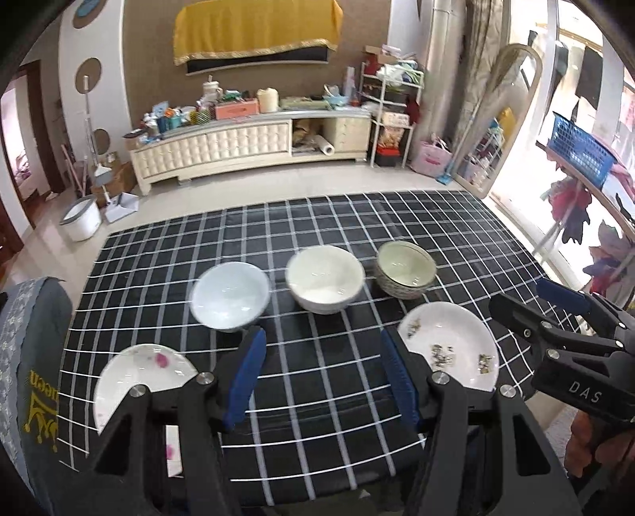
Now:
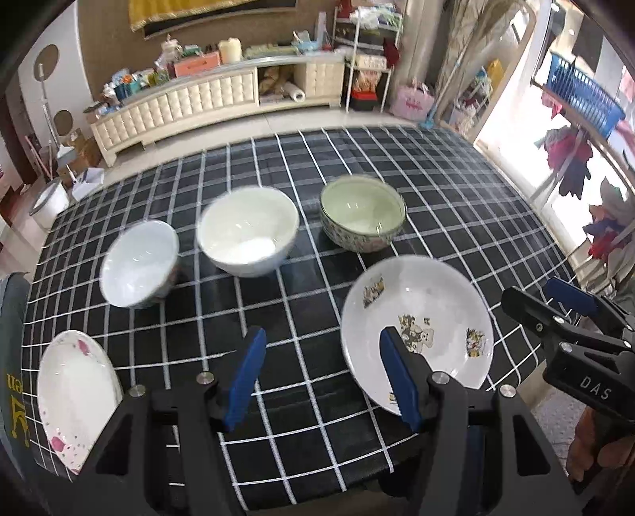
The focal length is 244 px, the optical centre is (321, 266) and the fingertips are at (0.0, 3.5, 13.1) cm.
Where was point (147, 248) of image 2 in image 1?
[234, 283]
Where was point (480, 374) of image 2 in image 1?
[488, 386]
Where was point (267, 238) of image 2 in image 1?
[337, 286]
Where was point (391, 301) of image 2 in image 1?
[425, 334]
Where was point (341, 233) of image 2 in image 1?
[393, 285]
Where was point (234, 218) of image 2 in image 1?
[312, 269]
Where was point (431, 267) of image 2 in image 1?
[454, 310]
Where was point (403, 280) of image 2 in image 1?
[434, 319]
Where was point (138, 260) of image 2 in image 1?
[226, 292]
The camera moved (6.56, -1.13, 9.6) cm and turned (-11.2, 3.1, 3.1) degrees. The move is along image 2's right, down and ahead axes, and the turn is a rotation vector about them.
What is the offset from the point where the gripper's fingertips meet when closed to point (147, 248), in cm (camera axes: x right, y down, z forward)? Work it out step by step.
Match in image 1: (234, 283)
Lens distortion: too large to triangulate
Depth by eye ≈ 25.0 cm
Right of the camera ≈ -21.8 cm
Down from the camera ≈ -2.3 cm
From the fingertips = (right, down, depth) - fingertips = (-21.8, -2.3, 25.0) - (0.0, 3.5, 13.1) = (-21.8, -5.8, 11.9) cm
If I closed now, would that point be between the fingertips? no
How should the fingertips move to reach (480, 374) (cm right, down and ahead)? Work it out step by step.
Match in image 1: (488, 386)
Lens distortion: too large to triangulate
Depth by eye ≈ 19.7 cm
Right of the camera ≈ 16.7 cm
Down from the camera ≈ 11.3 cm
From the fingertips = (right, down, depth) - fingertips = (16.7, 11.3, 19.7) - (0.0, 3.5, 13.1) = (16.7, 7.8, 6.6) cm
If I closed now, would that point be between the fingertips? no
